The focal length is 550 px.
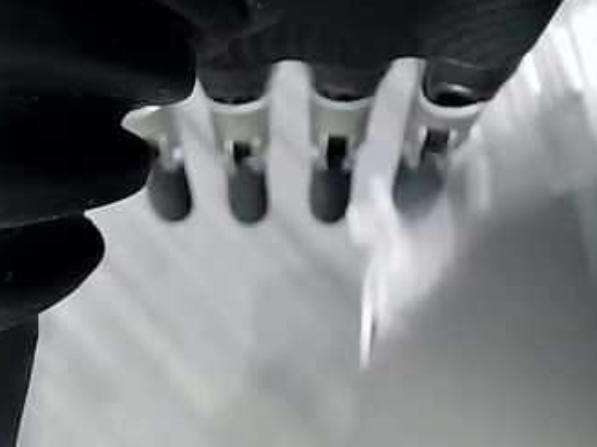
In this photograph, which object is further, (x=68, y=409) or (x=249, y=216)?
(x=68, y=409)

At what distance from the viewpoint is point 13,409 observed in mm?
74

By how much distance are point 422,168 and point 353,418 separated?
54.6cm

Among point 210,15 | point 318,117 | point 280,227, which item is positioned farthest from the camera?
point 280,227

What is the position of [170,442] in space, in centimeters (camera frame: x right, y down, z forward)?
(-17.1, 29.4, 70.8)

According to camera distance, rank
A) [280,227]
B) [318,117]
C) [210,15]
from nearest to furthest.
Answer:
1. [210,15]
2. [318,117]
3. [280,227]

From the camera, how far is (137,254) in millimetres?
670

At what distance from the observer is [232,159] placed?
171mm

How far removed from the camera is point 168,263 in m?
0.663

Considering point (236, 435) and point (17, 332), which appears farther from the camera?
point (236, 435)

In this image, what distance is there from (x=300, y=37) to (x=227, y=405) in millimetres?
650

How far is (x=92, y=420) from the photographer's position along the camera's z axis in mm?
727

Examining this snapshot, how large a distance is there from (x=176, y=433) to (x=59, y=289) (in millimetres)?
702

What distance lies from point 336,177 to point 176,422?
0.616 m

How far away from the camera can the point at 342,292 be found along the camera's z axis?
0.627m

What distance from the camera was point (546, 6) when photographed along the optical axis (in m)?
0.094

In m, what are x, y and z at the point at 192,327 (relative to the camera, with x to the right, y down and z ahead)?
(-0.131, 0.130, 0.672)

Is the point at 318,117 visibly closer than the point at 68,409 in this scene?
Yes

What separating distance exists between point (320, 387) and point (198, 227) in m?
0.241

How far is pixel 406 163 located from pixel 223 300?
20.57 inches

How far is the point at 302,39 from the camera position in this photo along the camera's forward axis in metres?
0.094

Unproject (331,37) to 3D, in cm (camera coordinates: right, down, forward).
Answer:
(0.5, -3.0, 9.5)

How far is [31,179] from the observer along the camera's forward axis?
0.054 meters
